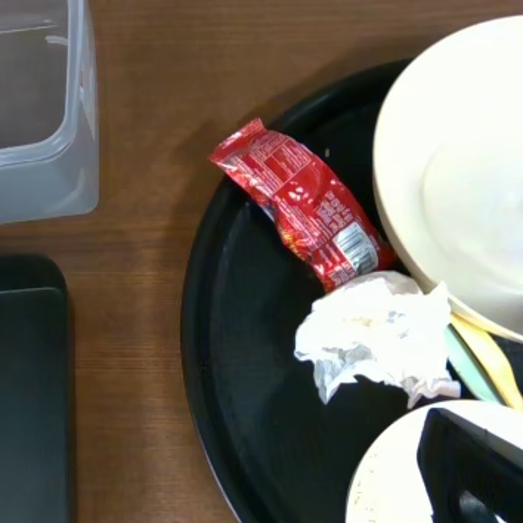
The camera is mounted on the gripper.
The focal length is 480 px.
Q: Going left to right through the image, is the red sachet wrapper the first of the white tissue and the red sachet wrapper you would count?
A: Yes.
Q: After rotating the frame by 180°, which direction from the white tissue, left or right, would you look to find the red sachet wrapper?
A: Right.
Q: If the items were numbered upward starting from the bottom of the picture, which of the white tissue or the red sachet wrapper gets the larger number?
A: The red sachet wrapper.
